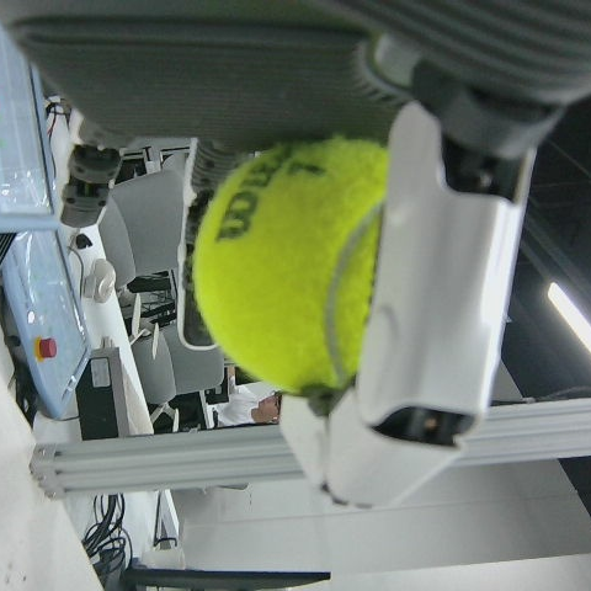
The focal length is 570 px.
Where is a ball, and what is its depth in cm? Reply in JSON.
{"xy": [286, 245], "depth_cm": 10.7}
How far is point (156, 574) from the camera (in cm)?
91.3
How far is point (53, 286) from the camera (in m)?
0.88
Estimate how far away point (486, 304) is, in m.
0.08
